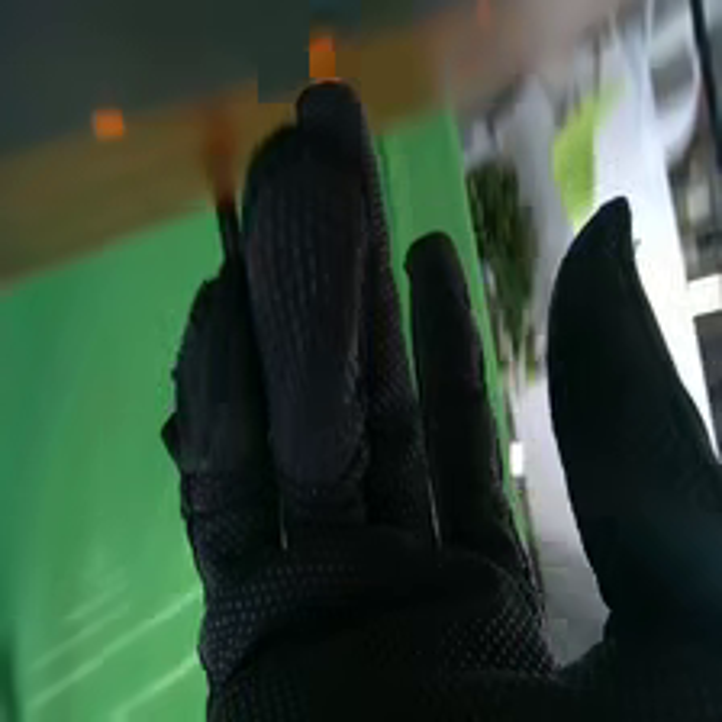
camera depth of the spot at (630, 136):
2.35 m
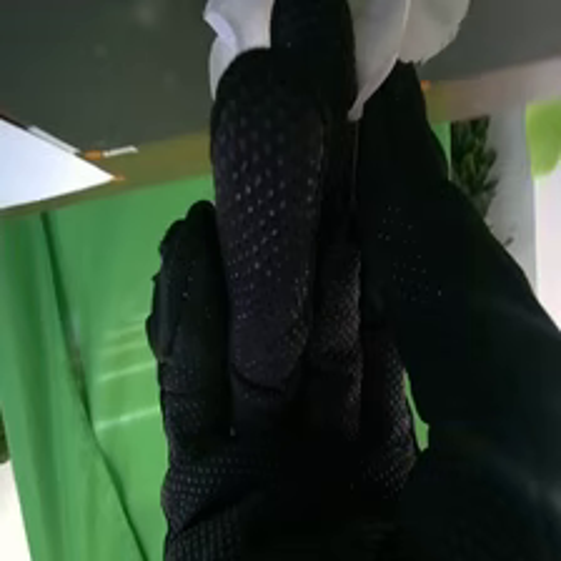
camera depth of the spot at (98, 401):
1.17 m
